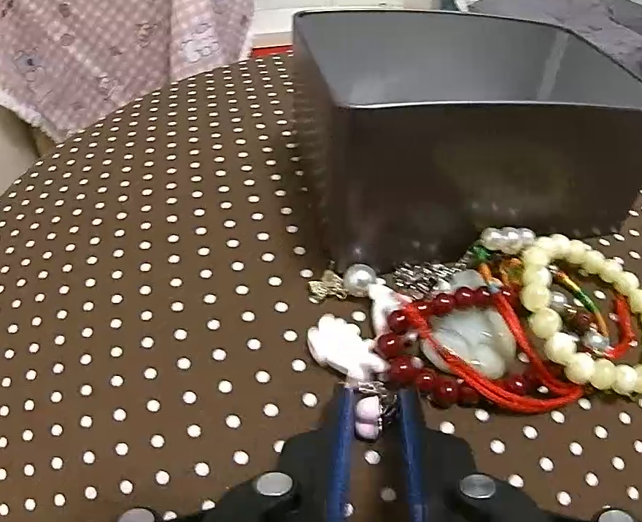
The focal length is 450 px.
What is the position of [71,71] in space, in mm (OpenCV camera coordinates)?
(-529, -395, 778)

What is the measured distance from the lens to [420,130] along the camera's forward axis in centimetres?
11.9

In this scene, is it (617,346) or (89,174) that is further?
(89,174)

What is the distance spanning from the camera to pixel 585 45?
0.177m

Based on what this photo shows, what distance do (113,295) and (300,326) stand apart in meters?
0.072

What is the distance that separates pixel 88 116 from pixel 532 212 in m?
0.955

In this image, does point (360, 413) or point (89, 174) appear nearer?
point (360, 413)

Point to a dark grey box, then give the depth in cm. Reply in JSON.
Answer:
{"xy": [484, 152], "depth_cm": 12.9}

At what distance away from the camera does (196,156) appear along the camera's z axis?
0.212 m

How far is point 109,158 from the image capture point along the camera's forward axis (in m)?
0.214

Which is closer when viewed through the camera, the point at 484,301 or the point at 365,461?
the point at 365,461

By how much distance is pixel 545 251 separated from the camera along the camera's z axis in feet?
0.472

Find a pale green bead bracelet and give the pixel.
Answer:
[593, 312]

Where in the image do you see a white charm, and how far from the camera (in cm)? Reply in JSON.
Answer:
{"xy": [341, 345], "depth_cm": 13.5}

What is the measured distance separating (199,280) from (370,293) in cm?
6.1

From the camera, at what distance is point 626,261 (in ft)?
0.543

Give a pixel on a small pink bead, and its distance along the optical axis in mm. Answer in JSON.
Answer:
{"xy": [367, 418], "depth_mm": 118}

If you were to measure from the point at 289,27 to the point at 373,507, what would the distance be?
139.6 cm

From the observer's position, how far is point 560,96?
20.4cm

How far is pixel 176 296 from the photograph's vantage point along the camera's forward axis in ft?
0.504

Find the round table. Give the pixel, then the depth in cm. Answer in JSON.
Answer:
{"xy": [82, 349], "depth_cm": 13.8}

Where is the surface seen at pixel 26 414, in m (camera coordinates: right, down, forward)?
(-0.100, 0.048, 0.120)

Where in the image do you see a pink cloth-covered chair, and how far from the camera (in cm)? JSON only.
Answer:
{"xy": [111, 20], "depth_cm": 72.3}
